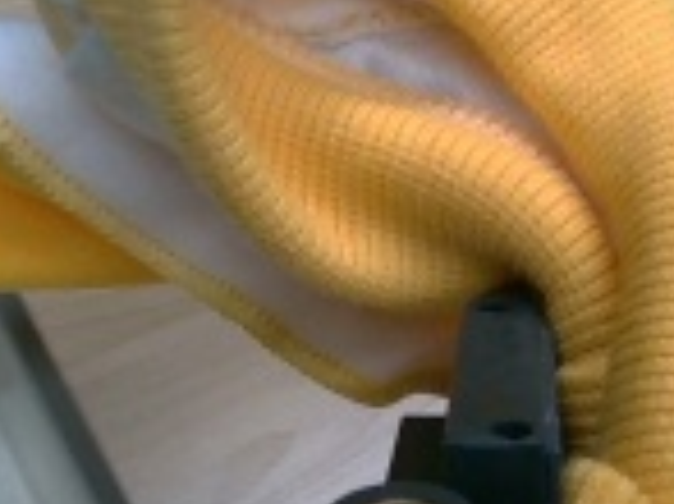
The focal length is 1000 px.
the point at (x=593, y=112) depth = 9 centimetres
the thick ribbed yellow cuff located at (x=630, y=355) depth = 9 centimetres
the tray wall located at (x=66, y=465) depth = 19 centimetres
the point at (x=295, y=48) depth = 10 centimetres
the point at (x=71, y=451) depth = 19 centimetres
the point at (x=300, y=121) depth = 10 centimetres
